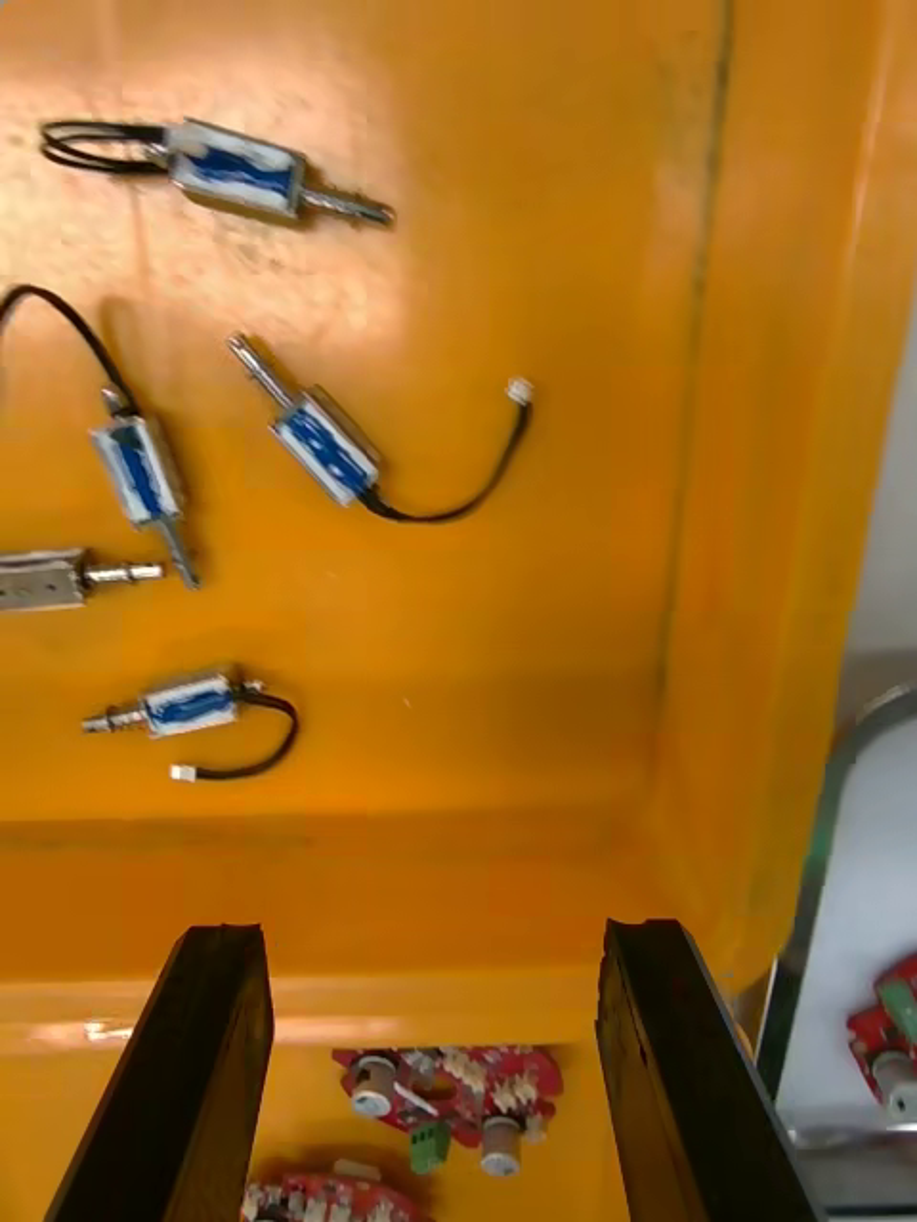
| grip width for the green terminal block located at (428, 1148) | 1.7cm |
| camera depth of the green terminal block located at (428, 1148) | 31.4cm |
